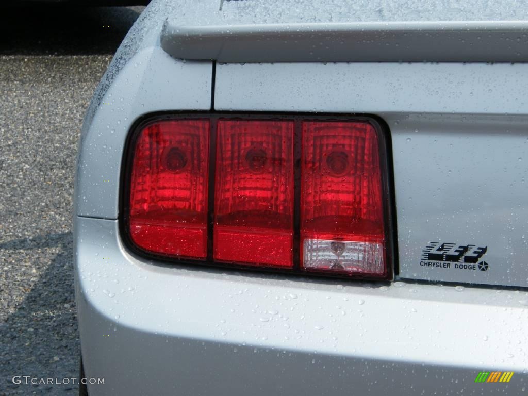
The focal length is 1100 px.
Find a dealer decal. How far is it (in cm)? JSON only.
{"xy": [455, 257], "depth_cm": 155.6}
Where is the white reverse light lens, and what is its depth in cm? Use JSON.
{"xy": [344, 256], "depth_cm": 159.2}
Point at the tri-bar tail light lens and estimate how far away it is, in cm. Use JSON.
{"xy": [261, 194], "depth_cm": 159.6}
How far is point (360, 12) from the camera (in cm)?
155.2
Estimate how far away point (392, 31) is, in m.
1.48
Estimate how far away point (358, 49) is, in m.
1.51
